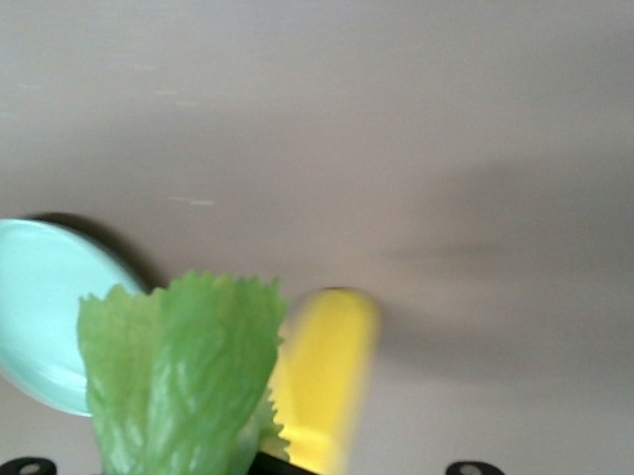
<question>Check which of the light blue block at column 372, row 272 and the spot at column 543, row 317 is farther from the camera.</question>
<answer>not in this picture</answer>
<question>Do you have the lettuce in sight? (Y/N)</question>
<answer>Y</answer>
